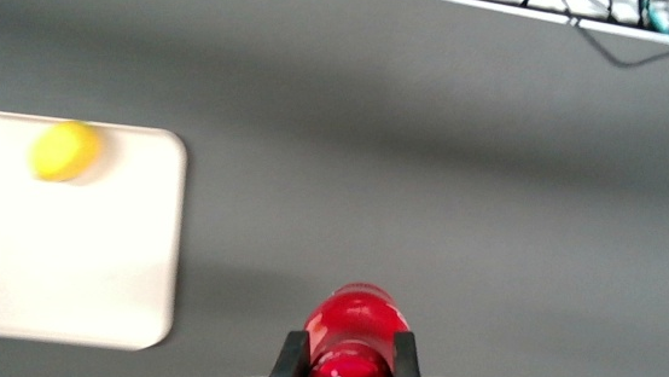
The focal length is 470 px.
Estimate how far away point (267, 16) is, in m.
0.562
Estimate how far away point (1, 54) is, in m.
0.554
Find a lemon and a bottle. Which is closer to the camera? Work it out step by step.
Lemon: pixel (69, 148), depth ~ 51.7 cm
Bottle: pixel (353, 326), depth ~ 16.0 cm
Compare the depths: 16.0 < 51.7
Closer to the camera: bottle
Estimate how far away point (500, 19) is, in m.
0.570
